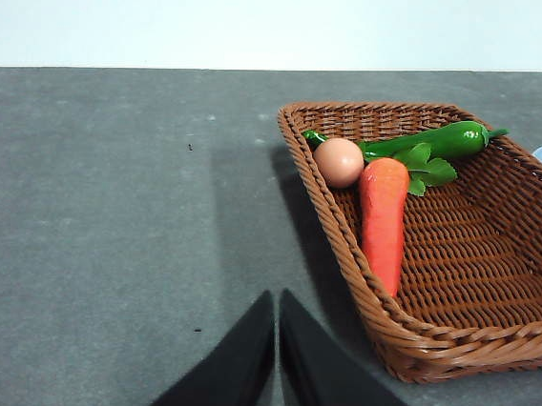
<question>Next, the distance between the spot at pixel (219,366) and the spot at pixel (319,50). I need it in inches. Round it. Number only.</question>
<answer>28</answer>
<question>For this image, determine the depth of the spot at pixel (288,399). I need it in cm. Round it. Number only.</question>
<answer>23</answer>
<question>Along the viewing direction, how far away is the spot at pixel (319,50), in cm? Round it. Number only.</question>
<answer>72</answer>
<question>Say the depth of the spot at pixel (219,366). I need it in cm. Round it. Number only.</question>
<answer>8</answer>
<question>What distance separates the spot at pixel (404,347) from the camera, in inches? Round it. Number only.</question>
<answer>8</answer>
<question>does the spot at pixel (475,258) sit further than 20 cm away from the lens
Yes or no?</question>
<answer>yes</answer>
